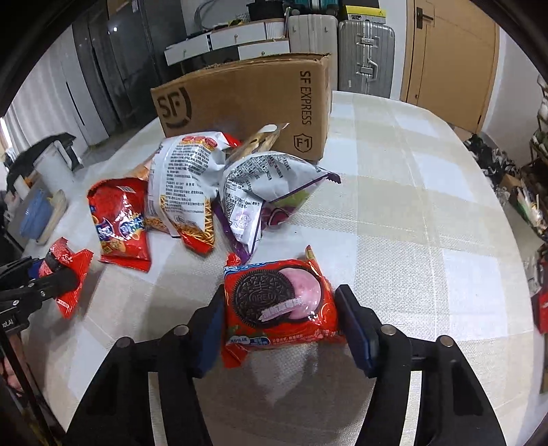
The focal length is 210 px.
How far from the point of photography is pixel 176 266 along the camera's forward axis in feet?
0.586

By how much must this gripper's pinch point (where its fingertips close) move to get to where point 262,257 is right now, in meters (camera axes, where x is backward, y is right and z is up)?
(-0.046, -0.018, 0.021)

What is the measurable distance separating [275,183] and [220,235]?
78 millimetres

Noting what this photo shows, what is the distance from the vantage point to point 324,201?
205 millimetres

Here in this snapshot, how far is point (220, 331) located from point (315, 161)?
8.20 inches

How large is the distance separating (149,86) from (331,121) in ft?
7.887

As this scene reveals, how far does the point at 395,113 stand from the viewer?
335 mm

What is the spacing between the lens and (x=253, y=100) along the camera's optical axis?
0.183 m

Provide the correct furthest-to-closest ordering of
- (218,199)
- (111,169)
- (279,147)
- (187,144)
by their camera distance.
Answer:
(111,169), (279,147), (218,199), (187,144)

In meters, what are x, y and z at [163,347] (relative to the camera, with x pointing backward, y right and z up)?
(-0.064, -0.047, -0.042)

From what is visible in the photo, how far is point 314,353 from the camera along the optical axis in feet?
0.415

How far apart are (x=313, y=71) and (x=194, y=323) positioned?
211 mm

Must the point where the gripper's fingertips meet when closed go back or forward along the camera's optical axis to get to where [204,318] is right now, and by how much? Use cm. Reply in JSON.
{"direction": "back", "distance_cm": 4.4}

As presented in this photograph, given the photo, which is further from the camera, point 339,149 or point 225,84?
point 339,149

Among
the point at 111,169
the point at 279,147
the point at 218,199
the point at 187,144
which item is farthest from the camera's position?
the point at 111,169

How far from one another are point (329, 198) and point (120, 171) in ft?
1.335

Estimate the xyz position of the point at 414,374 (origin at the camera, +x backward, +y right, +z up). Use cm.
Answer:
(-10.6, 9.6, -9.9)

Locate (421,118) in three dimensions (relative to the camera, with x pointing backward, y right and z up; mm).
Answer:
(-330, 303, 262)

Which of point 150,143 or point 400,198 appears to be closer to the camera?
point 400,198

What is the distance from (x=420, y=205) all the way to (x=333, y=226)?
0.108 meters

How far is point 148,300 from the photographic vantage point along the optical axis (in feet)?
0.526

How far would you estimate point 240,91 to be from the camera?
0.581 feet

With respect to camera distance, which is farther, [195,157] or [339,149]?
[339,149]

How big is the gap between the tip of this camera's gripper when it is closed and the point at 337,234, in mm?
81

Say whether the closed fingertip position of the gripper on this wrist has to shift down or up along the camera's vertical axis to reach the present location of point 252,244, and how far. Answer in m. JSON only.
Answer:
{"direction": "up", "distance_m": 0.032}

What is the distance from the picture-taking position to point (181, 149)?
0.489 feet

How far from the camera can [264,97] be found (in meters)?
0.178
